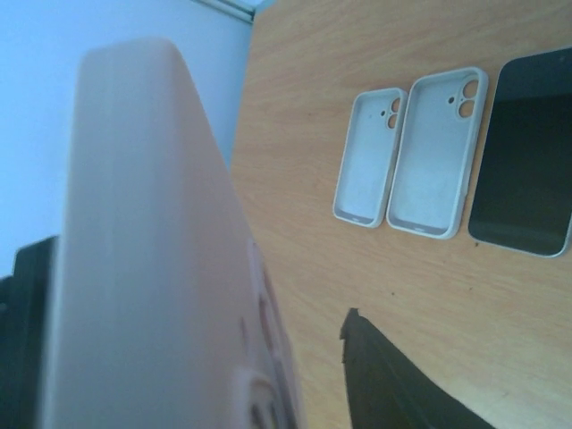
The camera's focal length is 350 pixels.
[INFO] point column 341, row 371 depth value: 40.4 centimeters
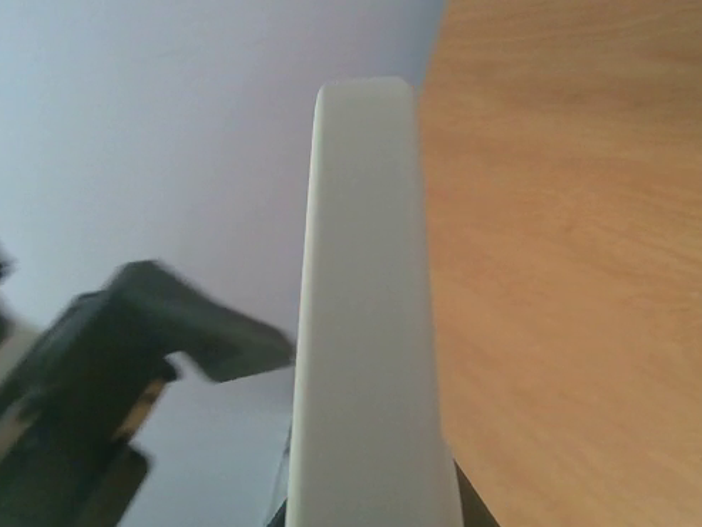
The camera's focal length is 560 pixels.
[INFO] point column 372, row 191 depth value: 7.9 centimeters
